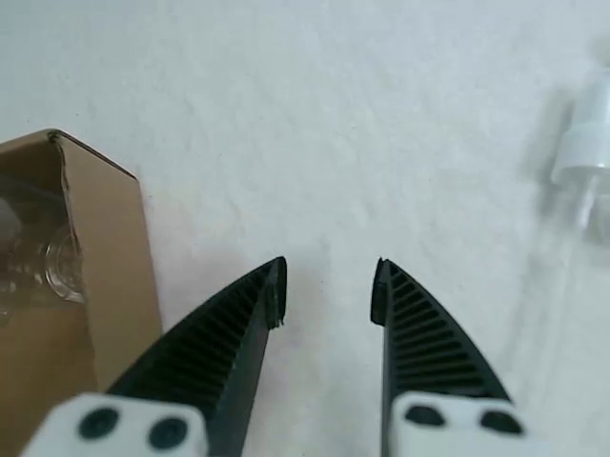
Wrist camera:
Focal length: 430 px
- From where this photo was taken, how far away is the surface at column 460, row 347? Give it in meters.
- About 0.097 meters
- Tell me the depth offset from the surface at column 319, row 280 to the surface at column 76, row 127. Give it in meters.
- About 0.038 meters
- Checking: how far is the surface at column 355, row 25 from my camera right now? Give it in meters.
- About 0.206 meters
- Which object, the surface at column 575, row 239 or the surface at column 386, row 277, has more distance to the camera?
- The surface at column 575, row 239
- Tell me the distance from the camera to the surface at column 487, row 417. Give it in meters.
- About 0.076 meters
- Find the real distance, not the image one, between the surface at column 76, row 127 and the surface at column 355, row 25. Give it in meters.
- About 0.146 meters
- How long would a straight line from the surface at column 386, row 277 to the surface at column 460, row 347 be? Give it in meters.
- About 0.036 meters
